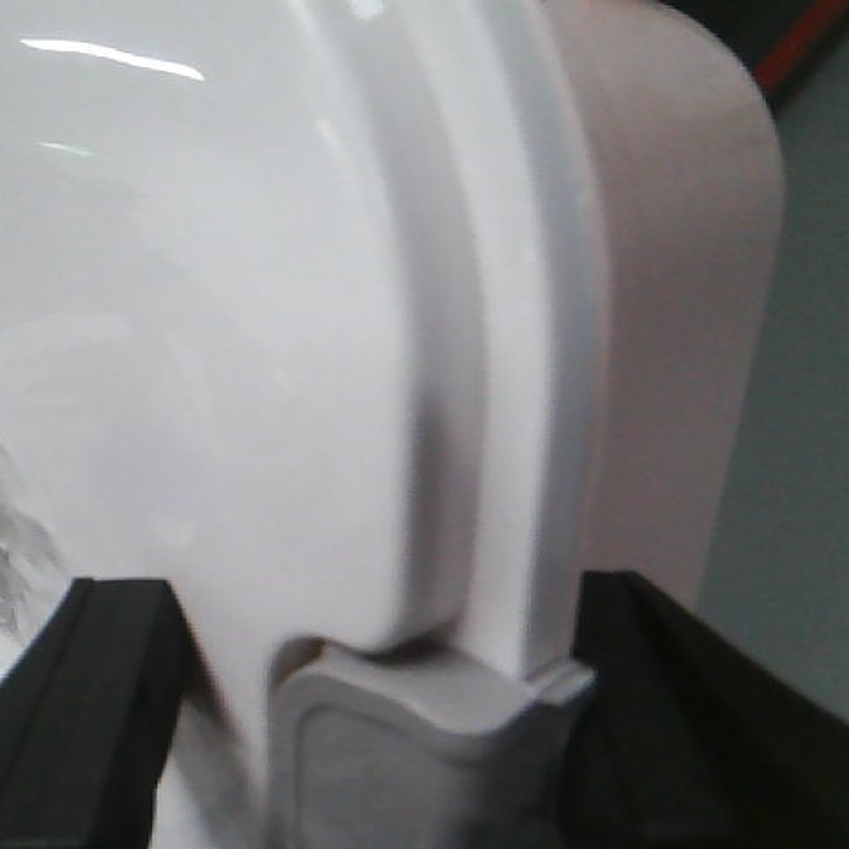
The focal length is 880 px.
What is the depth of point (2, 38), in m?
0.10
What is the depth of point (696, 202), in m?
0.10
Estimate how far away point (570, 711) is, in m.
0.09
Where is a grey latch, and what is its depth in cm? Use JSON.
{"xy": [416, 741], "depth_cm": 8.3}
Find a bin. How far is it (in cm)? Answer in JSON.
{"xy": [221, 266], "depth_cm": 8.8}
